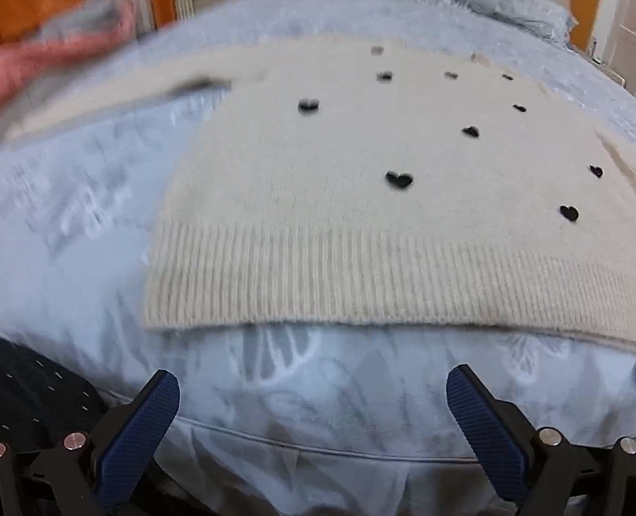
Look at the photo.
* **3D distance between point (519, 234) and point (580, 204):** 10.6 cm
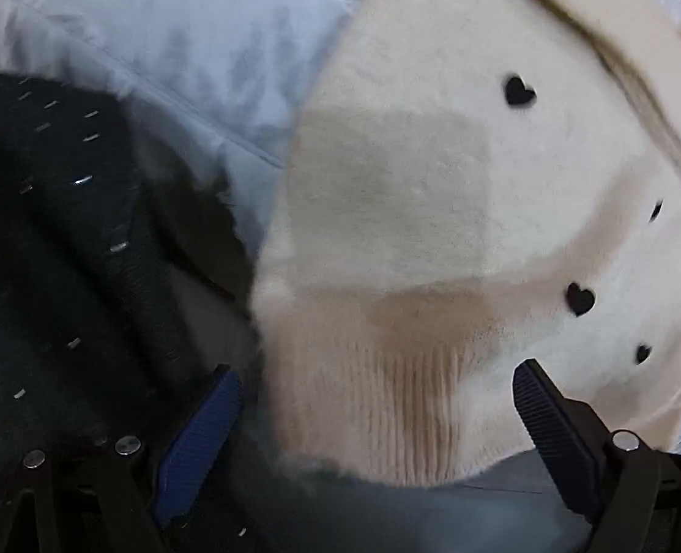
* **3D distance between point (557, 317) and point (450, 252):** 8.5 cm
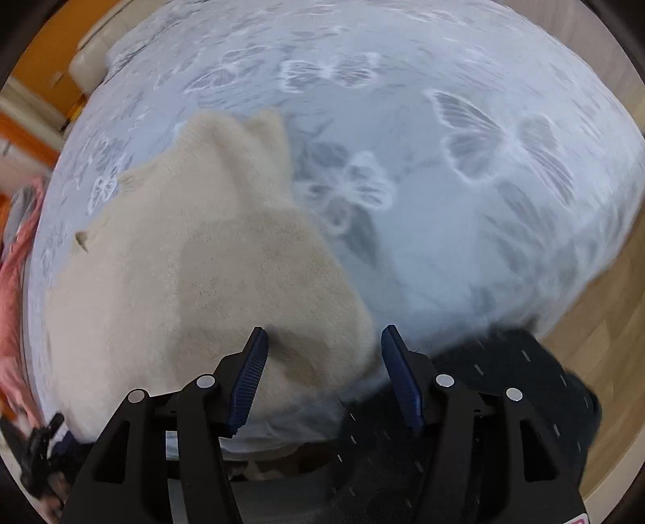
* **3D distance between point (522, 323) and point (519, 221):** 6.8 cm
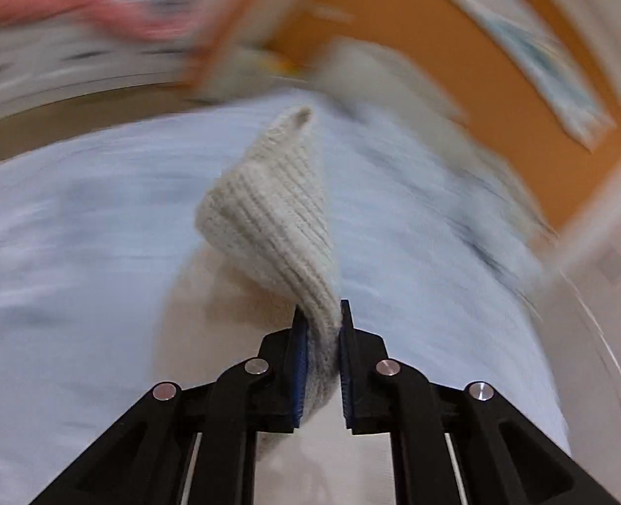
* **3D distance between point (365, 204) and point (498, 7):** 180.4 cm
